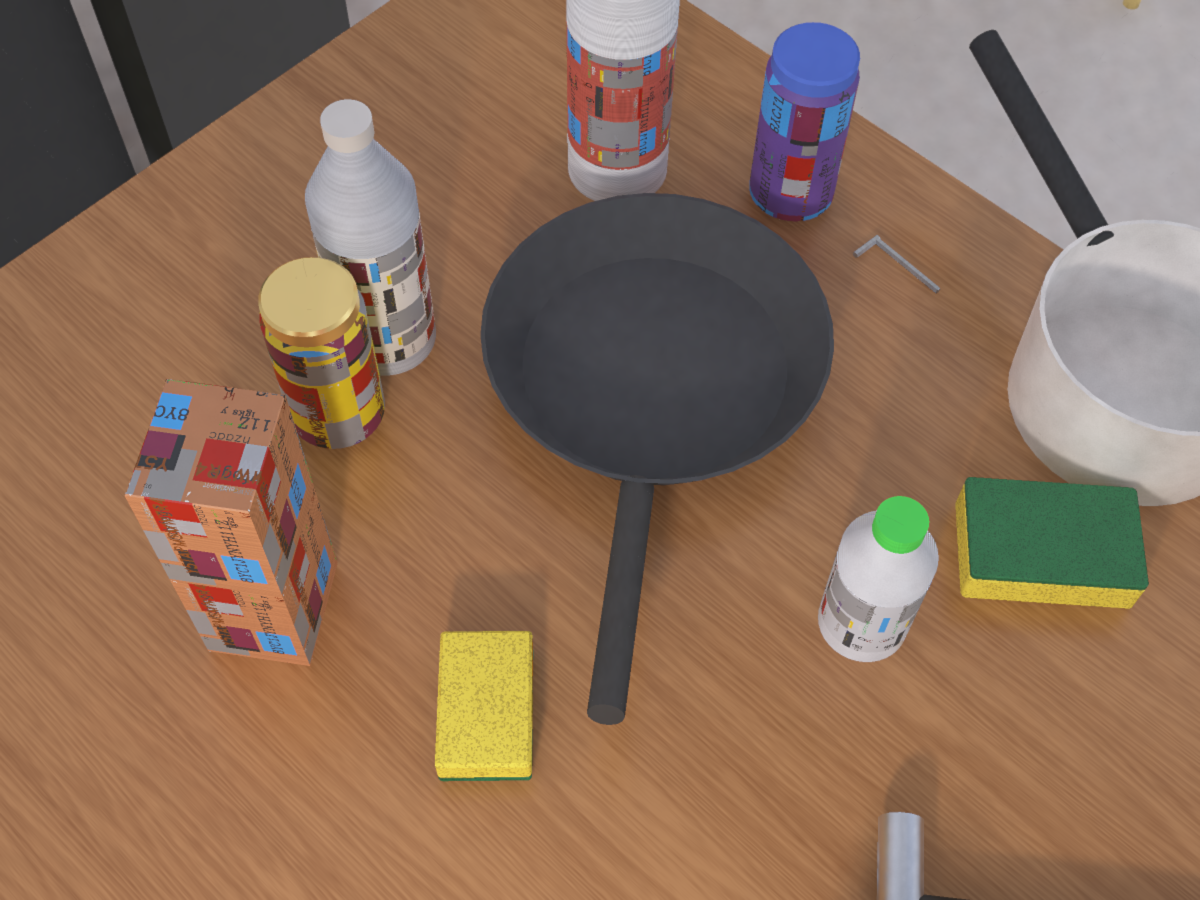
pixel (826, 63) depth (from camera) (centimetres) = 101.1
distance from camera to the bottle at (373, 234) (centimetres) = 92.2
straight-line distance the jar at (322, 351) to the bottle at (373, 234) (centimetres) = 7.8
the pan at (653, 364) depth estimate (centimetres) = 105.6
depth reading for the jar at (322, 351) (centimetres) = 92.2
